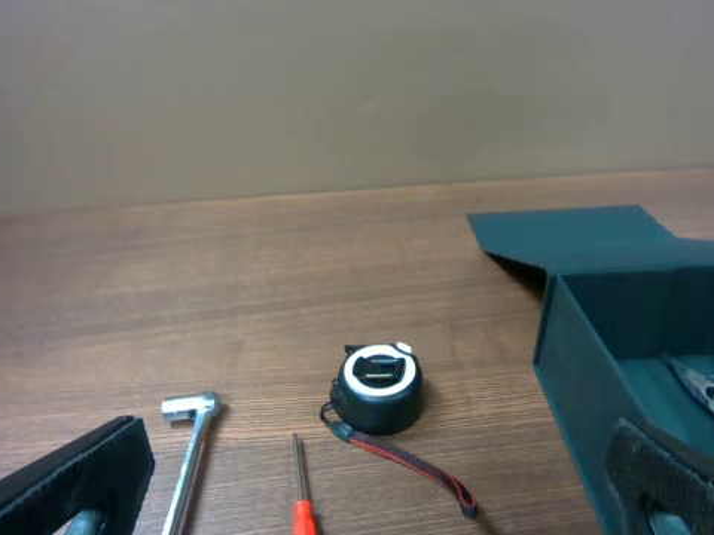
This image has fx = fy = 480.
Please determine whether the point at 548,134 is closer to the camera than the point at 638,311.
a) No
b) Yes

a)

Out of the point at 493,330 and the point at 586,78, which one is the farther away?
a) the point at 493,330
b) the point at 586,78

b)

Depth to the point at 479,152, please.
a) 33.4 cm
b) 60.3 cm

b)

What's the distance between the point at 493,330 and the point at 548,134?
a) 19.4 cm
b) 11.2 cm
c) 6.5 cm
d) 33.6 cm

d)

